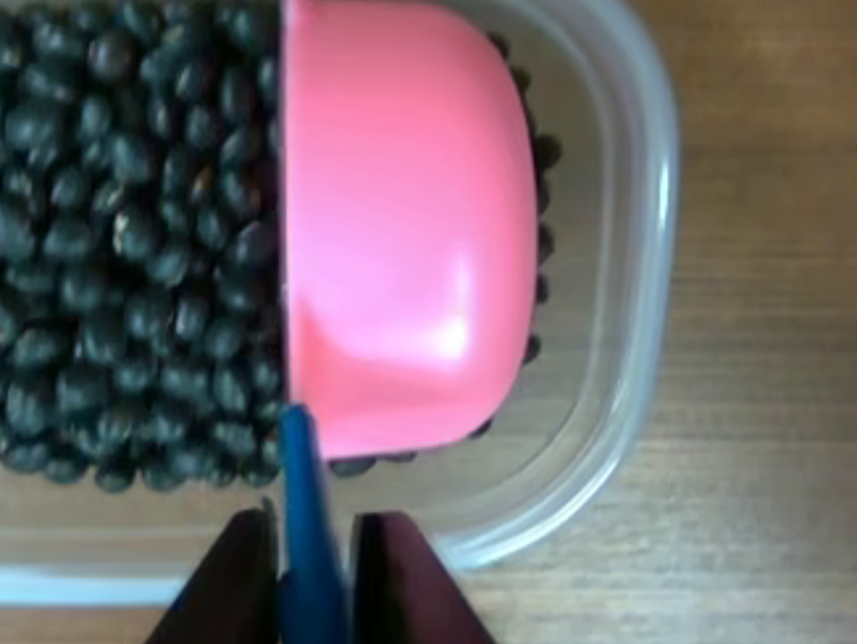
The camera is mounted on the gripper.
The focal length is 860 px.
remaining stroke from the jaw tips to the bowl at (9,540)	48 mm
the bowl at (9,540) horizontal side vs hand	Left
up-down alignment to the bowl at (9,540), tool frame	45 mm down
